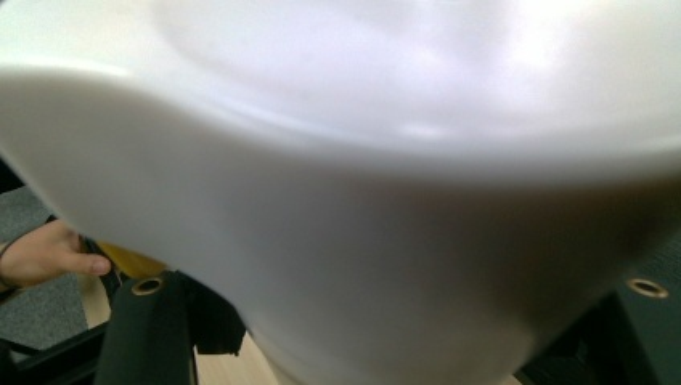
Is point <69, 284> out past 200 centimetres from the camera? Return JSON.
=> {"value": false}
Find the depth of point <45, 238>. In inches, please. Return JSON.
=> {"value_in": 15.0}
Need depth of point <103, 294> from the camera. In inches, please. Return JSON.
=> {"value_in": 16.6}
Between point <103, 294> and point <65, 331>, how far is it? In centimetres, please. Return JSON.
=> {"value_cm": 99.0}
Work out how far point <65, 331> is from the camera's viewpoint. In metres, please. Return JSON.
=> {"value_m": 1.130}
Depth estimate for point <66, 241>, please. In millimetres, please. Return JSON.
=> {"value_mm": 386}
